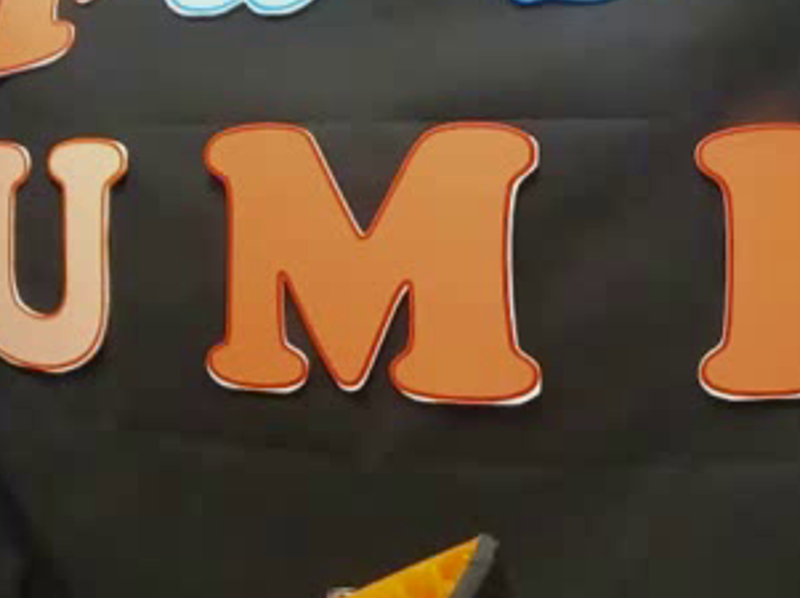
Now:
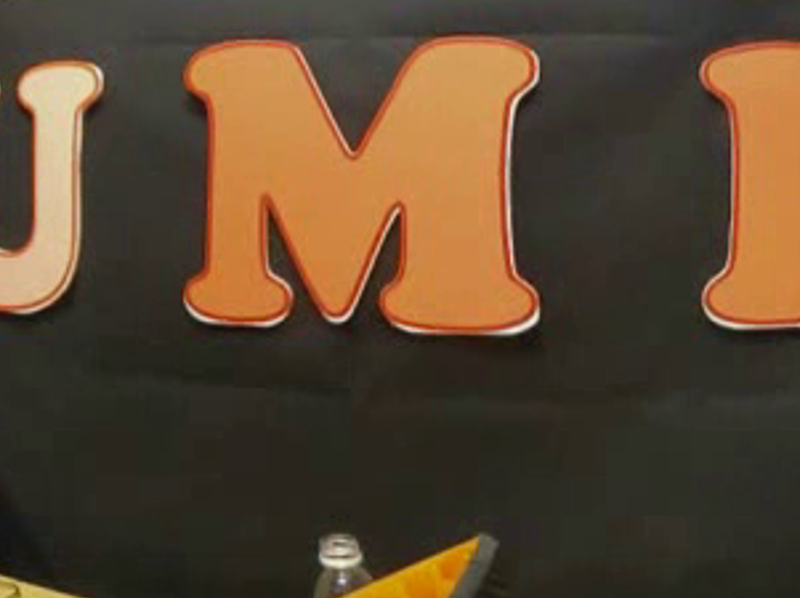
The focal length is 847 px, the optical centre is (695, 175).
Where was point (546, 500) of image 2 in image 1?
[549, 559]
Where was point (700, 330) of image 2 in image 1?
[696, 401]
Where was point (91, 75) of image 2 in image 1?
[117, 152]
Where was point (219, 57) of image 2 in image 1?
[236, 138]
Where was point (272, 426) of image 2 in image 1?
[291, 485]
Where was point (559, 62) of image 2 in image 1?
[558, 147]
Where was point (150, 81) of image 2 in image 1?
[172, 159]
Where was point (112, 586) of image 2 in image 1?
out of view
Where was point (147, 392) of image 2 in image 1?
[173, 450]
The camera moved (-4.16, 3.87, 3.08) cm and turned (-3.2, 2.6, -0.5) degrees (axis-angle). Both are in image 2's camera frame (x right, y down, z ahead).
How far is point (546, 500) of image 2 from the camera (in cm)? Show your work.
Same point in image 1: (549, 559)
Lens distortion: too large to triangulate
Depth by eye ≈ 71.3 cm
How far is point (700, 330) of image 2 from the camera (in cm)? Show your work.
Same point in image 1: (696, 401)
Lens distortion: too large to triangulate
Depth by eye ≈ 75.0 cm
